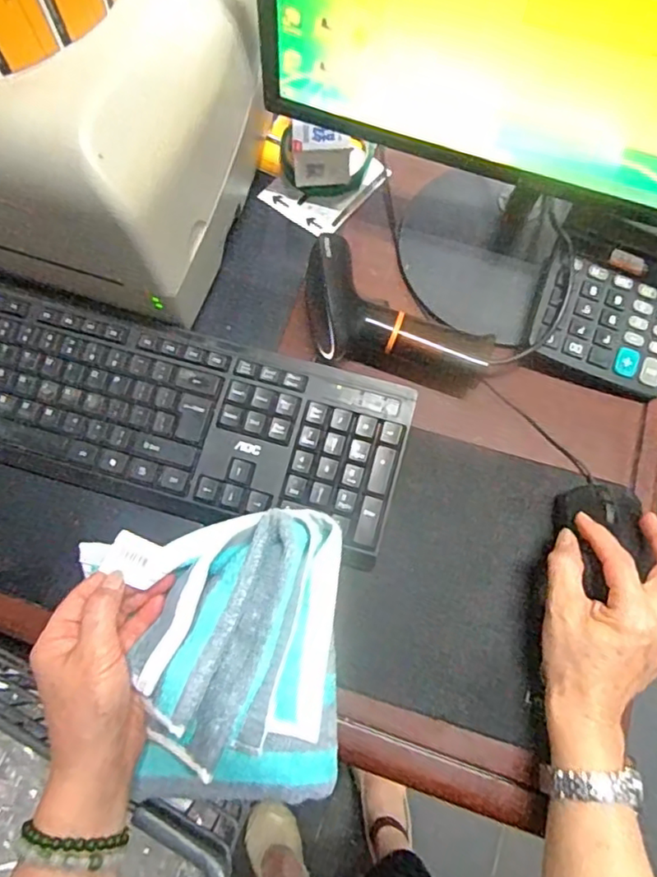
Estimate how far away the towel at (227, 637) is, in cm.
37.3
